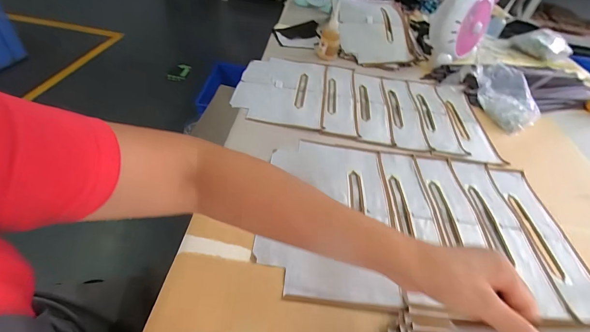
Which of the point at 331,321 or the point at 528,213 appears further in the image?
the point at 528,213

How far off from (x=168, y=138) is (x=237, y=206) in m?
0.09

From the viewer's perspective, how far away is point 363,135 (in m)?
0.70

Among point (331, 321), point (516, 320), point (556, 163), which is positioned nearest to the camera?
point (516, 320)

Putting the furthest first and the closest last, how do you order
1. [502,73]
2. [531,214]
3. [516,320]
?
[502,73] > [531,214] > [516,320]

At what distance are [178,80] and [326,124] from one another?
1613 mm

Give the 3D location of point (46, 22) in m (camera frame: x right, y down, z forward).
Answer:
(-1.675, -0.967, 1.967)

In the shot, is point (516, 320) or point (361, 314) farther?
point (361, 314)

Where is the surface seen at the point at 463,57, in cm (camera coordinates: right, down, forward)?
(58.9, -38.0, 102.2)

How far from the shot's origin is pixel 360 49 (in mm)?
1060

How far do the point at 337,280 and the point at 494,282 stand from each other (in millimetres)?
221

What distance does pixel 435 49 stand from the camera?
1.07 meters

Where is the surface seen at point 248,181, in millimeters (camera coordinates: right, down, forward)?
(-44, 14, 276)

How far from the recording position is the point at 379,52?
1.04 metres

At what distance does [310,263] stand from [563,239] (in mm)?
490

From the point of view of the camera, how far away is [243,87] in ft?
2.48

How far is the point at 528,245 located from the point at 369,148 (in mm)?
339

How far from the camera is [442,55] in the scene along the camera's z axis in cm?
100.5

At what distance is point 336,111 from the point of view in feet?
2.45

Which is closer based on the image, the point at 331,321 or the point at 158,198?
the point at 158,198

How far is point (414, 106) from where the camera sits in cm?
80.6

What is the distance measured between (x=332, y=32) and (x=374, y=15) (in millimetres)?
191

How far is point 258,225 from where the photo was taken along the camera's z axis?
29.3cm
